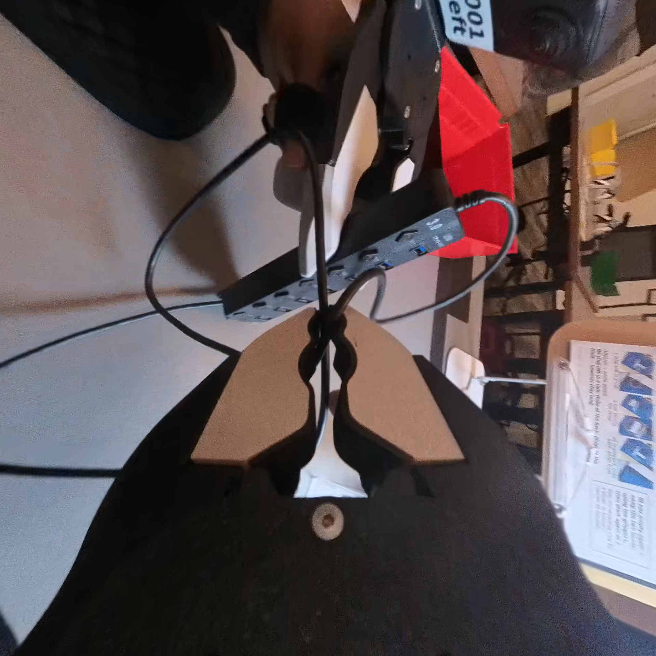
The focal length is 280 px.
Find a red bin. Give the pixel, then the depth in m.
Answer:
(472, 160), 0.484 m

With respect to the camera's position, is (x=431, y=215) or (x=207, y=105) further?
(x=207, y=105)

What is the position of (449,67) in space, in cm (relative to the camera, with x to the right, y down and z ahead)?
(14.5, -31.1, 32.8)

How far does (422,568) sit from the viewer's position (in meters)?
0.044

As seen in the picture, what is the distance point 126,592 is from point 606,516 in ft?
1.730

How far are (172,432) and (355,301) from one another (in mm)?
302

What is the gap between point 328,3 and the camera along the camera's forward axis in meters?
0.143

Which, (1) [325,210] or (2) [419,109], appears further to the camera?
(2) [419,109]

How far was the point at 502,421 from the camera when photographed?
238.6cm

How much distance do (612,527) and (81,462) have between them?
1.853 ft

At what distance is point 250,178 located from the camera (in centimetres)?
26.6

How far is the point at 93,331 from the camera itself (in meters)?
0.188

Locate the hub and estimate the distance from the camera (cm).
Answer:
(390, 245), 14.7 cm

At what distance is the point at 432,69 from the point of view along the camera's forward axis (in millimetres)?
161

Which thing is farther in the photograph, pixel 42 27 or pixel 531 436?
pixel 531 436

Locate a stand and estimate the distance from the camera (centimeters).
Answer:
(610,443), 36.2 centimeters

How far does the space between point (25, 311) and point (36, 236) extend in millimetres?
47

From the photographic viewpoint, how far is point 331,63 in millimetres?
123

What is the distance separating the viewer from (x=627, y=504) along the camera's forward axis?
0.342 m

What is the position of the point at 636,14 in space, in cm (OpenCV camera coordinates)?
(155.3, -157.6, 138.5)
